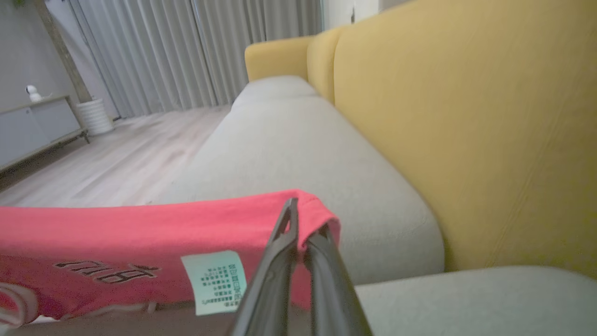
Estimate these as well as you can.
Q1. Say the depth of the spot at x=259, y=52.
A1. 223.7 centimeters

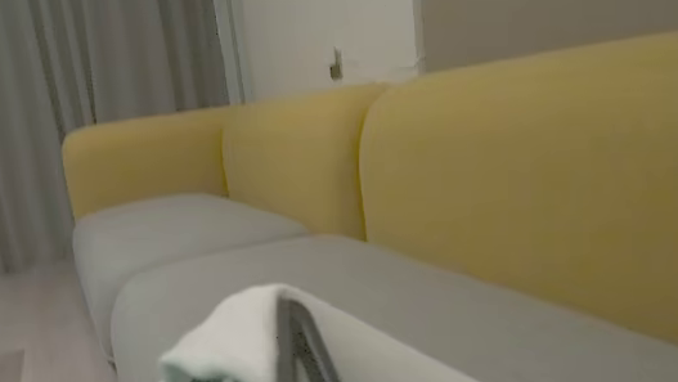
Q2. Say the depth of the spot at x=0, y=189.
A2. 308.5 centimeters

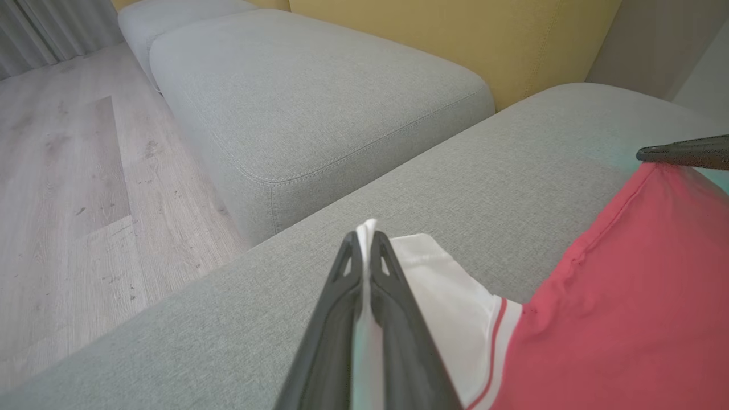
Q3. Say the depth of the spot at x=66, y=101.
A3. 155.3 centimeters

